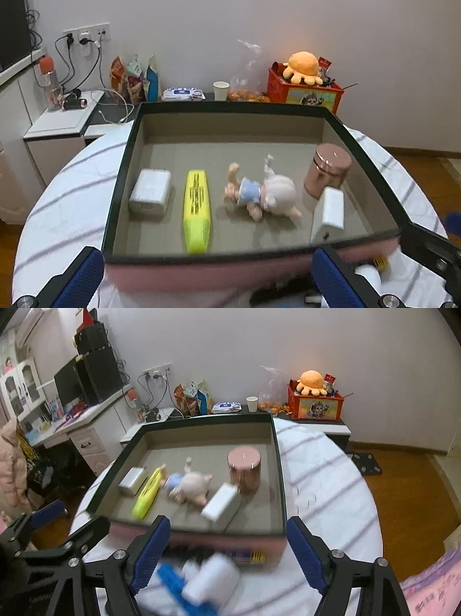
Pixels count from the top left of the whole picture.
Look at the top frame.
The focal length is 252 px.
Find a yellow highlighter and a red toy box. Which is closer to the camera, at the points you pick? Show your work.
Yellow highlighter: pixel (198, 211), depth: about 24.6 cm
Red toy box: pixel (305, 91), depth: about 101.4 cm
Compare the depths: 24.6 < 101.4
Closer: yellow highlighter
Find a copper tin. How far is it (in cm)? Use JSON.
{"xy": [328, 171], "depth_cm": 25.4}
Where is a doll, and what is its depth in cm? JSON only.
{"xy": [262, 192], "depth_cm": 25.0}
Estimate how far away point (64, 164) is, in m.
1.003
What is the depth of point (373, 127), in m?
1.442
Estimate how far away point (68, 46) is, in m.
0.984
